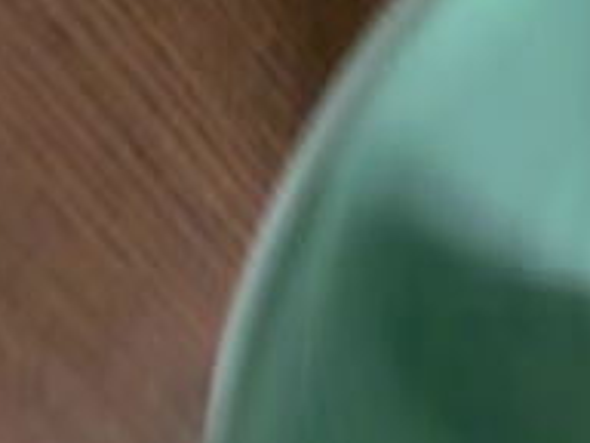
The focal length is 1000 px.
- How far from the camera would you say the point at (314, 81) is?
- In camera coordinates, the point at (314, 81) has a depth of 107 mm.
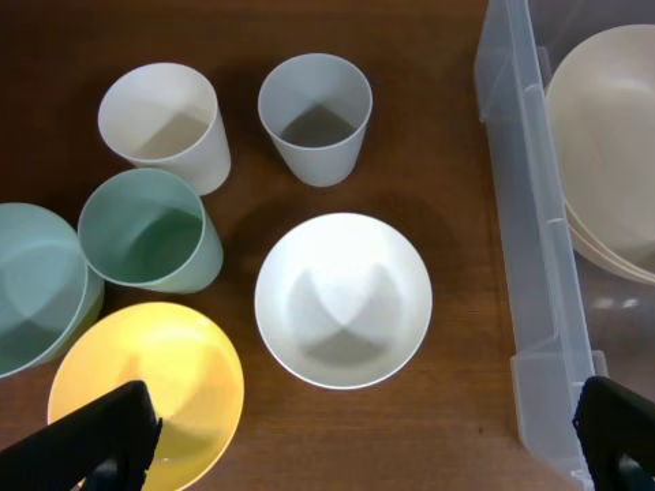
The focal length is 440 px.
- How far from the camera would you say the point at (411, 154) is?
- In camera coordinates, the point at (411, 154) has a depth of 381 mm.
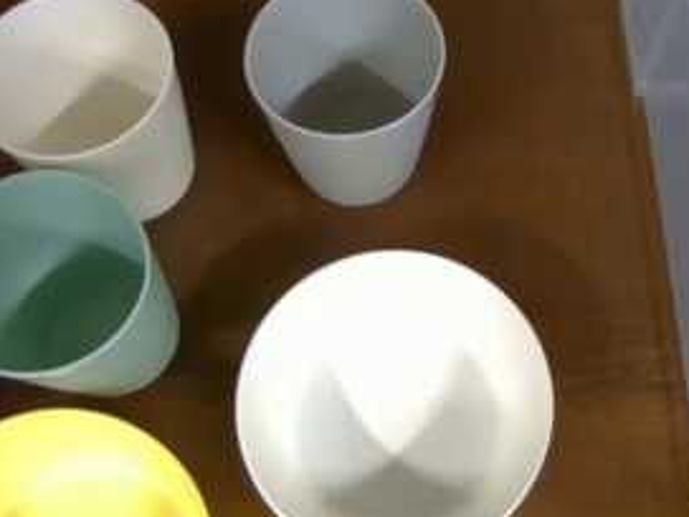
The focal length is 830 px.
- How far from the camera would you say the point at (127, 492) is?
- In camera coordinates, the point at (127, 492) has a depth of 346 mm.
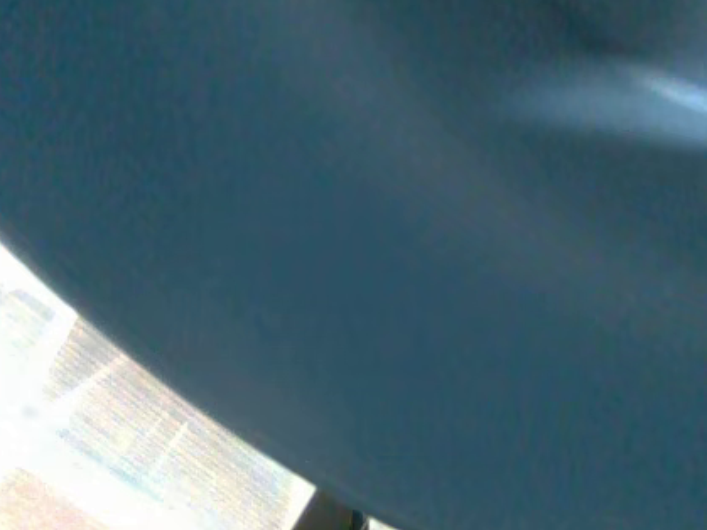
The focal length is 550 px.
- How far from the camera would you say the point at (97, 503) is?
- In camera coordinates, the point at (97, 503) has a depth of 167 mm.
